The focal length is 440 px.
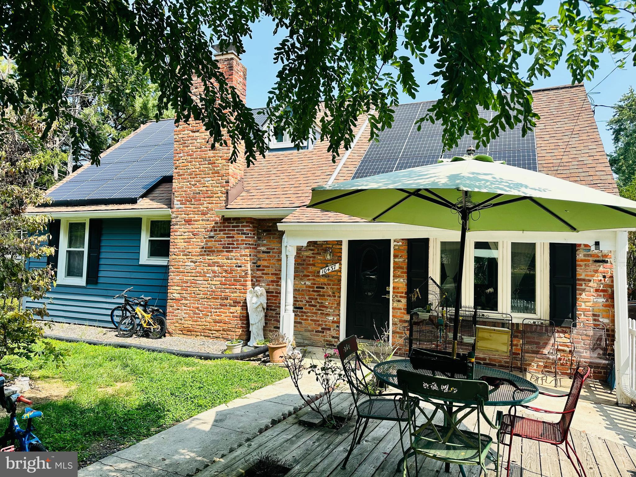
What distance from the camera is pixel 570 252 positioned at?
23.8ft

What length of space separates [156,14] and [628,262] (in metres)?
15.1

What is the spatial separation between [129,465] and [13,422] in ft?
3.28

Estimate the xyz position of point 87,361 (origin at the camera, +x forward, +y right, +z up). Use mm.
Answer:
(7660, -4042, -2158)

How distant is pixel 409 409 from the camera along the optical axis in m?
3.15

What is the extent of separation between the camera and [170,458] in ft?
13.0

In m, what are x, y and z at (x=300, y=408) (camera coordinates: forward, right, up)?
(5.10, -0.20, -1.98)

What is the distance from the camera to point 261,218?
9.51 m

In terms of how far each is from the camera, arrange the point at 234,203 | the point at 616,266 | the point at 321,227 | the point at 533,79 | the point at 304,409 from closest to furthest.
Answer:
the point at 533,79 < the point at 304,409 < the point at 616,266 < the point at 321,227 < the point at 234,203

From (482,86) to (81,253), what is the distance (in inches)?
459

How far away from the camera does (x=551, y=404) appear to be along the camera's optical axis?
609 centimetres

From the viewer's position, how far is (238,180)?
33.2 ft

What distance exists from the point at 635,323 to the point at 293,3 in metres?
6.23

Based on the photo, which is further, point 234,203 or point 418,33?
point 234,203

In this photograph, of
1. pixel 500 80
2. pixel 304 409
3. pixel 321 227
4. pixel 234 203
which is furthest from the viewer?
pixel 234 203

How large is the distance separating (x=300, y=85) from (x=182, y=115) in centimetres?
118

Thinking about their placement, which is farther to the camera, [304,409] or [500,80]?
[304,409]

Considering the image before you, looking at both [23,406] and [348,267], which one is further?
[348,267]

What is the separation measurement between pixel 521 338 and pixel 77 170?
42.9 feet

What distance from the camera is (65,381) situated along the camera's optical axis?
662cm

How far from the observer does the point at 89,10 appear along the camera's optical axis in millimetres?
3799

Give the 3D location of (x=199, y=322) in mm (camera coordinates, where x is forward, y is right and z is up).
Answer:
(9602, -2610, -1846)

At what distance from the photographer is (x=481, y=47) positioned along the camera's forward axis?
2.59 metres
